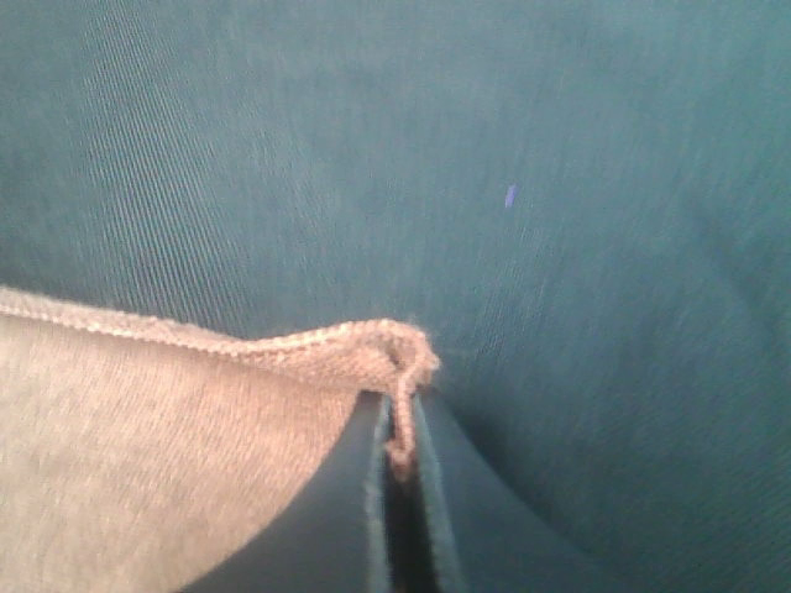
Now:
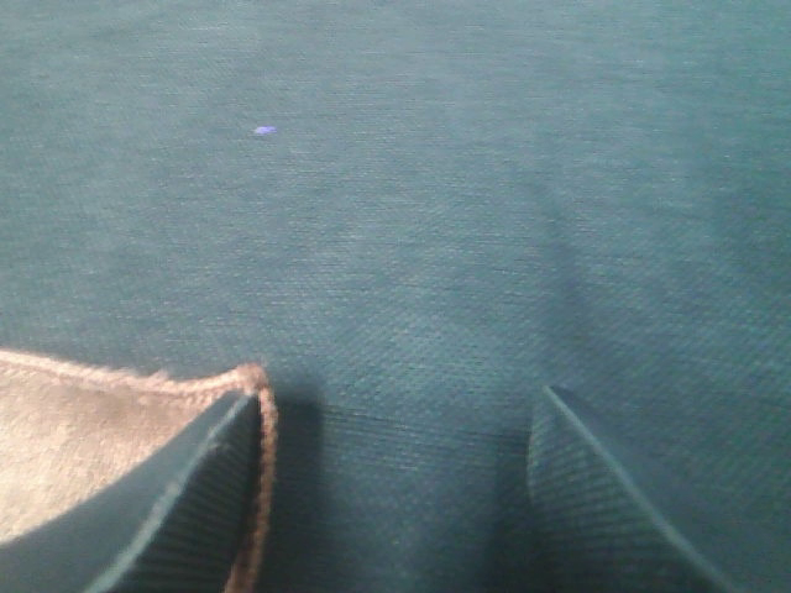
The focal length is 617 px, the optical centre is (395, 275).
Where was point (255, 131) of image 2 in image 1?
[508, 187]
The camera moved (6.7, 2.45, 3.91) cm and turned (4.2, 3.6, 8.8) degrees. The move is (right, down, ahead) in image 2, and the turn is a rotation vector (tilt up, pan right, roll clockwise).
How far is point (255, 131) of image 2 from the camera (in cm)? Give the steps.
In image 1: (508, 187)
Lens distortion: small
Corrected for the turn = (508, 187) rotated by (-4.2, -3.6, -8.8) degrees = (457, 220)
Parallax in x = 457 - 255 = 202 px
Pixels from centre = 457 - 395 = 62 px
Depth = (focal length * move right - pixels from centre * move ahead) / parallax = (617 * 6.7 - 62 * 3.91) / 202 = (4133.9 - 242.42) / 202 = 3891.48 / 202 = 19.3 cm
